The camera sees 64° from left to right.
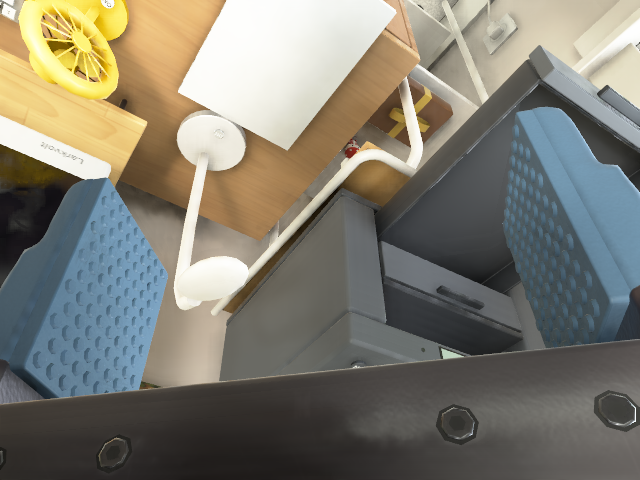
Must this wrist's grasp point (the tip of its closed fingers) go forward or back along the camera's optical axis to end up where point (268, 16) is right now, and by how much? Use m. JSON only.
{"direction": "forward", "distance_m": 0.609}

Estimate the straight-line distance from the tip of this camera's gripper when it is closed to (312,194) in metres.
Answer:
1.168

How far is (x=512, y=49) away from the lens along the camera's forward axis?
121.8 centimetres

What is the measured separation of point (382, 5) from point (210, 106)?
317mm

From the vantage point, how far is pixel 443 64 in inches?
57.70

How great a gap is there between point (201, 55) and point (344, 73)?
8.75 inches

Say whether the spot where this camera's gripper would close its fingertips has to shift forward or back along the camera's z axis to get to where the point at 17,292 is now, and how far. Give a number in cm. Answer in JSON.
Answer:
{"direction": "back", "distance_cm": 3.2}

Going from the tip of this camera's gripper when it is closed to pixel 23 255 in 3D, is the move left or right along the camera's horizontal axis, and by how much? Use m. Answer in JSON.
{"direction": "left", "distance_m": 0.062}

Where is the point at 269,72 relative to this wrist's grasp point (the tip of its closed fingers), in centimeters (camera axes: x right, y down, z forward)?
(-7.9, -25.4, 67.4)

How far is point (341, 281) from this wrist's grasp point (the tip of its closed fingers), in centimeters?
49.0

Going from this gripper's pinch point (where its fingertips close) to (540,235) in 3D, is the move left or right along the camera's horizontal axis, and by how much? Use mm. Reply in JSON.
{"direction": "right", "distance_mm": 46}

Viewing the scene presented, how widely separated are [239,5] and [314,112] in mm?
206

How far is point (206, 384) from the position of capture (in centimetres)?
7.0

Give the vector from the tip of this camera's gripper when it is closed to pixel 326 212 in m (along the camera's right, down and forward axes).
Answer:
(0.010, -0.031, 0.606)

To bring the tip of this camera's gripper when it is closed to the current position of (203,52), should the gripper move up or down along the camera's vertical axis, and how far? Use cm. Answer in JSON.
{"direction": "up", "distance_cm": 27.7}

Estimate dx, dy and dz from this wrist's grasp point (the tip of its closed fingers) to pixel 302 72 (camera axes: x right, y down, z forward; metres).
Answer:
(-0.027, -0.255, 0.675)

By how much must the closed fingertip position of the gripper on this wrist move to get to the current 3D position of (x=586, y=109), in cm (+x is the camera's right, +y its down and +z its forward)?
(28.7, -13.1, 41.9)

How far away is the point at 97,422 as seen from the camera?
0.227ft

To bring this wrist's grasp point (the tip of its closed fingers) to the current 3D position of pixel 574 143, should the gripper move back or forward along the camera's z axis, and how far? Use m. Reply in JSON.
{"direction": "back", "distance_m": 0.031}

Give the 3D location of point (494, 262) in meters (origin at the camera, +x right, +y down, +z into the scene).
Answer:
(0.276, 0.036, 0.808)
